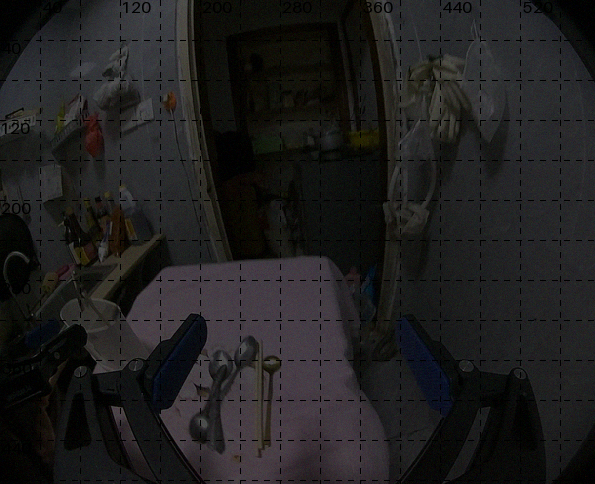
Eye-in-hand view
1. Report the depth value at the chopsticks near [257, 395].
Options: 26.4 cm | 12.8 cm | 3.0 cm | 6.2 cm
26.4 cm
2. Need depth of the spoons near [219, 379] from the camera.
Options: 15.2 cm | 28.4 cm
28.4 cm
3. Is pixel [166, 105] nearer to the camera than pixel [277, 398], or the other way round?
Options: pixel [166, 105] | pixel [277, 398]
pixel [277, 398]
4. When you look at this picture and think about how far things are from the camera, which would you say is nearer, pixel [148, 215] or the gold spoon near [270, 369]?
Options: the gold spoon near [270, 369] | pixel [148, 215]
the gold spoon near [270, 369]
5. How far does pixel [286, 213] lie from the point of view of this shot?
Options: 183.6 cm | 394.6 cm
183.6 cm
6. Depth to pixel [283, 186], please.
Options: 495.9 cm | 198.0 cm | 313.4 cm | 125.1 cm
198.0 cm
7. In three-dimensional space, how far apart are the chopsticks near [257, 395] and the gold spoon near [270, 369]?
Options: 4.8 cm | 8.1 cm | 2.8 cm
4.8 cm
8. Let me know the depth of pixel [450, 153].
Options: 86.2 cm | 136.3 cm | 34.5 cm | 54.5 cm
54.5 cm
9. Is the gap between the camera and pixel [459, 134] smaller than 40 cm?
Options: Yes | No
No
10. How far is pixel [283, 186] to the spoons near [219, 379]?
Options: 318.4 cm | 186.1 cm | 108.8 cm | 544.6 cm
186.1 cm
